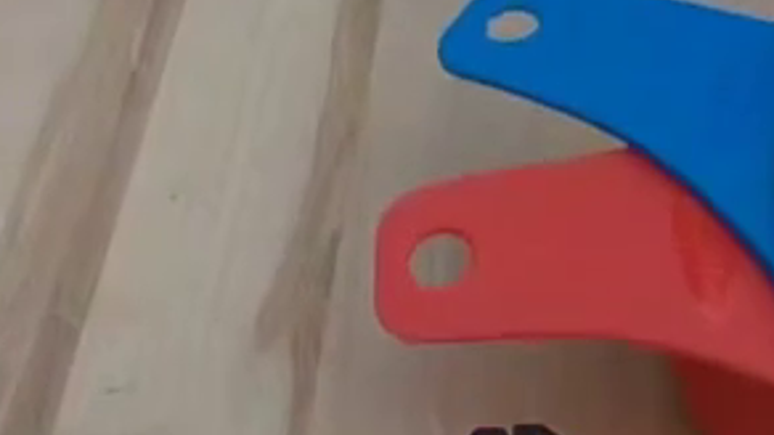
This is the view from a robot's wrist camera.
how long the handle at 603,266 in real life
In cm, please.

6.0 cm.

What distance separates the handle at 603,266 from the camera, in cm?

13.4 cm.

